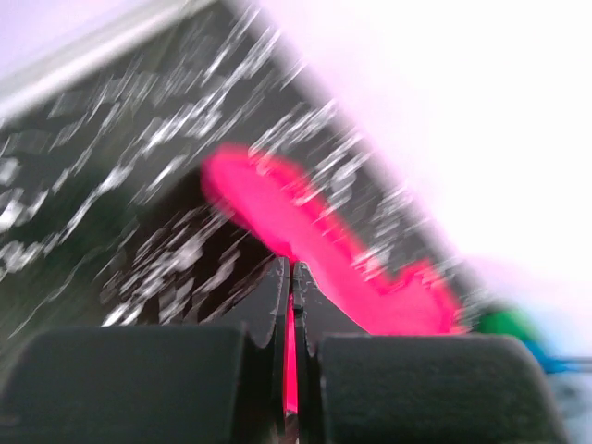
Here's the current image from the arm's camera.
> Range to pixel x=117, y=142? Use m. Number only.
0.453
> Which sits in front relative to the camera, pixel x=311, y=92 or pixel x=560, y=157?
pixel x=560, y=157
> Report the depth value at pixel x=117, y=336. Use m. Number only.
0.034
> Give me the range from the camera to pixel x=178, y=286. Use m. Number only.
0.456
